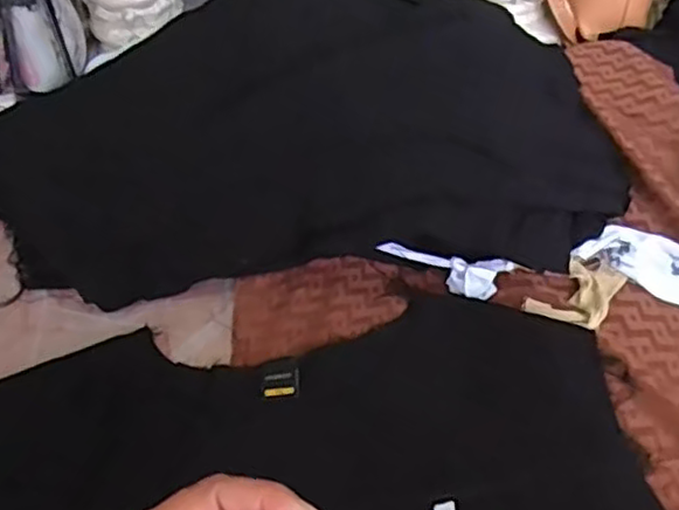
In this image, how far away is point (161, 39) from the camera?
66.6 centimetres

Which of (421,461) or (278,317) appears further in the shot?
(278,317)

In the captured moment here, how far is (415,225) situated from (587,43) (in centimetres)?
35.9

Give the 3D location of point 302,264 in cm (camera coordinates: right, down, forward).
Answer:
(-2.9, 0.7, 55.8)

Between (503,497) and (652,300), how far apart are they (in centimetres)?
19.9

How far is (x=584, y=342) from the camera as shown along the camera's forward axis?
1.667 feet

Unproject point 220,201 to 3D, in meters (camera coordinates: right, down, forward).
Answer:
(-0.093, -0.042, 0.559)

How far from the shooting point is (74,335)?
1.781ft

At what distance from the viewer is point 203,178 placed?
1.838ft

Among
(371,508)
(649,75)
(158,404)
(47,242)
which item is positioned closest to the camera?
(371,508)

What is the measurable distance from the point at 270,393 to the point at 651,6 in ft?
1.877

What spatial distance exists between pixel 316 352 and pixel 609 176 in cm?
27.5

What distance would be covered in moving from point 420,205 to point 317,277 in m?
0.104

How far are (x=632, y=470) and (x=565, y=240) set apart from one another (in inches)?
6.66

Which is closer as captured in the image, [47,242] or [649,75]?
[47,242]

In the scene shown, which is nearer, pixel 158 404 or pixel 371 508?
pixel 371 508

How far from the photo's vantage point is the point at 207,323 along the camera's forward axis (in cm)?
53.6

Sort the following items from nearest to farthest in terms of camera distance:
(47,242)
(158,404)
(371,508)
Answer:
(371,508) → (158,404) → (47,242)

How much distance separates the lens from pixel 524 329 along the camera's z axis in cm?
51.3

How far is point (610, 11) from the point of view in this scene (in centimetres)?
74.2

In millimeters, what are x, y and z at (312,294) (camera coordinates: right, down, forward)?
(-20, 29, 547)

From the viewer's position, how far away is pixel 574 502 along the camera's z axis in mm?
435

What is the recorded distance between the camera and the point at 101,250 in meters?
0.571
